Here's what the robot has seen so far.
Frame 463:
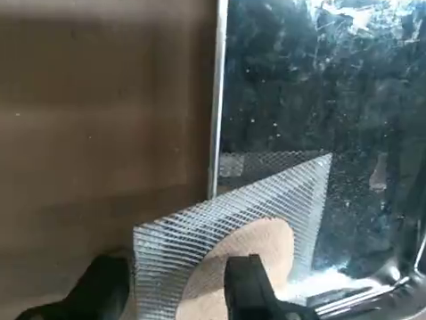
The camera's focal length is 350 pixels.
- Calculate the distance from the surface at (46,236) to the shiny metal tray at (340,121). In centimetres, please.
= 16.0
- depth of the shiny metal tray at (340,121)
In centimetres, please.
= 19.2
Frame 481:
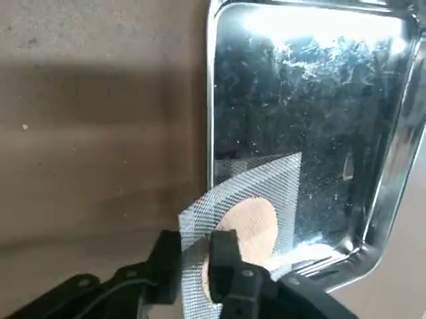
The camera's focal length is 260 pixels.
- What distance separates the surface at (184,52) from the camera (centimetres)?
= 14.6
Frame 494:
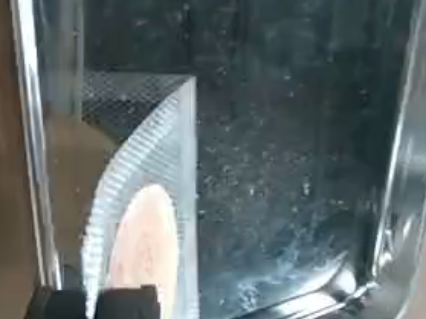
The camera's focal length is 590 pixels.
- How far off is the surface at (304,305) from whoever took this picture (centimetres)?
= 33.2
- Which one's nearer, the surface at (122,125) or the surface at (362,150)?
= surface at (122,125)
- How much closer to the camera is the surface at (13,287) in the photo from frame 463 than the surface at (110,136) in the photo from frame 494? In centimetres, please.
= 7.3
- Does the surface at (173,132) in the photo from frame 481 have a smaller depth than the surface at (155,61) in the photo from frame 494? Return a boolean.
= True
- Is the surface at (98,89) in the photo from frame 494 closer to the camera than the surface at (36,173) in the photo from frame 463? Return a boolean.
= False
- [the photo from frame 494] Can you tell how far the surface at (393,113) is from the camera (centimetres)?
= 30.5
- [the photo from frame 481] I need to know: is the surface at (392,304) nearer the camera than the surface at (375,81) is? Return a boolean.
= False
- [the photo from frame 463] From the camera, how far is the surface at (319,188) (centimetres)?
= 20.0
